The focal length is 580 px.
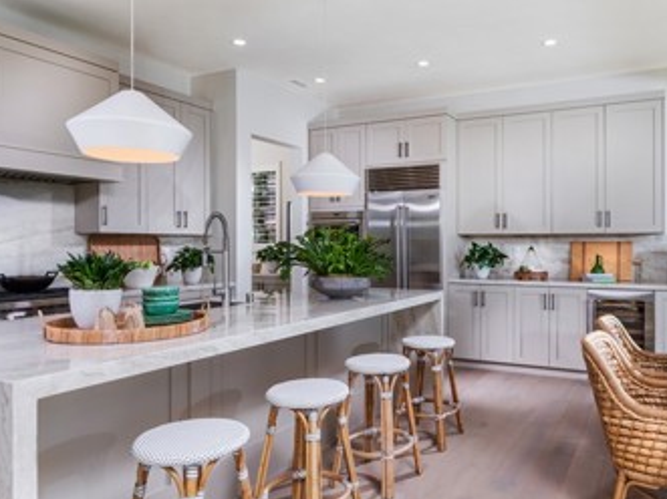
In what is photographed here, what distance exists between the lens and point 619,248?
535 cm

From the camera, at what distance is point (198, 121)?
219 inches

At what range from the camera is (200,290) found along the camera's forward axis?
5.16 metres

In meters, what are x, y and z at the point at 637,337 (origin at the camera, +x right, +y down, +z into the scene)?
(2.72, 0.78, 4.81)

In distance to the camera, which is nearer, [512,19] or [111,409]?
[111,409]

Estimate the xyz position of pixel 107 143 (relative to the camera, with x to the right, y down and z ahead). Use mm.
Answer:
(-764, -352, 2194)

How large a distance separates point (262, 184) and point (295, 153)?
49.6 inches

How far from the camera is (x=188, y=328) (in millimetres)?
2115

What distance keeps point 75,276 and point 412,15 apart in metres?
3.12

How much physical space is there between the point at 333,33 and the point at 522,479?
353 cm

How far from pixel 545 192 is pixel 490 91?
1.26m

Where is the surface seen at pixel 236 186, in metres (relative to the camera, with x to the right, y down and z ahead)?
(-0.85, -0.55, 5.58)

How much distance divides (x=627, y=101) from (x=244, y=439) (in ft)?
16.1

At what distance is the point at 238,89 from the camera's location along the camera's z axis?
5.65 metres

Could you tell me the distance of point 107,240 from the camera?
16.8ft

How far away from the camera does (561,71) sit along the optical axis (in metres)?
5.41

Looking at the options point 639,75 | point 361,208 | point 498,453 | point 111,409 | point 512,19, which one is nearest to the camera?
point 111,409

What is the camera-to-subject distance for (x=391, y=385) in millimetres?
2743

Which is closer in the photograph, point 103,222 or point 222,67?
point 103,222

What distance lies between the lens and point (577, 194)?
5397 millimetres

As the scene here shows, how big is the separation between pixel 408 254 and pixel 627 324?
7.49 ft

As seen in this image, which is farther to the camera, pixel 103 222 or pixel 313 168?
pixel 103 222

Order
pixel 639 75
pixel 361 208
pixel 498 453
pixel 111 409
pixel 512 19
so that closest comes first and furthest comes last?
pixel 111 409 < pixel 498 453 < pixel 512 19 < pixel 639 75 < pixel 361 208
